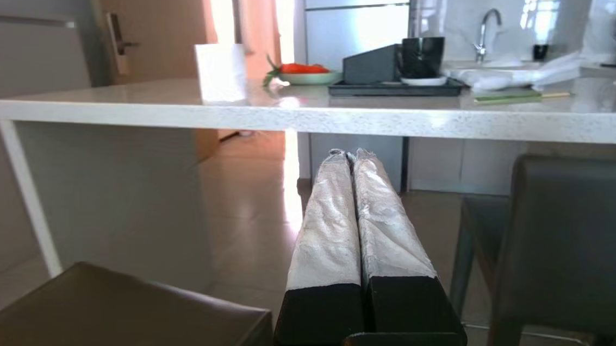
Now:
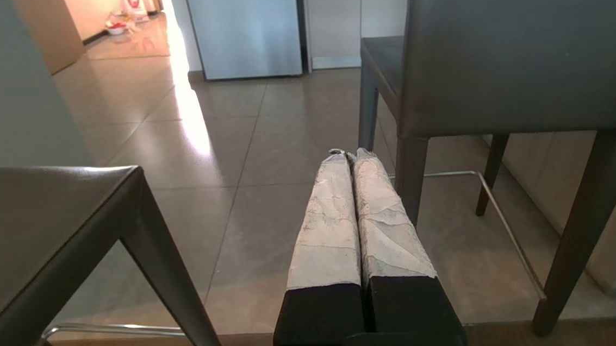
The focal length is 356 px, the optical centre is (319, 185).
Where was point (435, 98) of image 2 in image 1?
[533, 291]
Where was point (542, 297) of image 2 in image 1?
out of view
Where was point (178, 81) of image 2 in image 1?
[288, 185]
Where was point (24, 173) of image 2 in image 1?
[190, 299]
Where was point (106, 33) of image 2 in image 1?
[238, 134]
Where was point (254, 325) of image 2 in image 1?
out of view
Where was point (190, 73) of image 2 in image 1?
[299, 180]
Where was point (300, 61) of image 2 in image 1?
[400, 181]
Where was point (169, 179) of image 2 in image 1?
[267, 279]
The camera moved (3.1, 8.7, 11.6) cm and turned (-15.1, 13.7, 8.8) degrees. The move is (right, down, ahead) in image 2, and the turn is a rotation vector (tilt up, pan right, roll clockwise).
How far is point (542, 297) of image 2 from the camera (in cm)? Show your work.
In image 1: out of view, so can't triangulate
Estimated depth: about 76.6 cm
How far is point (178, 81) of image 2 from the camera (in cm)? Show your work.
In image 1: (288, 185)
Lens distortion: small
With the camera's turn undone = (288, 185) rotated by (15.1, -13.7, -8.8) degrees = (189, 99)
Parallax in y = 99 - 81 = 18 px
Pixels from centre = 99 - 185 = -86 px
Depth = (focal length * move down - pixels from centre * move ahead) / parallax = (356 * 8.7 - (-86) * 11.6) / 18 = (3097.2 - (-997.6)) / 18 = 4094.8 / 18 = 227.5 cm
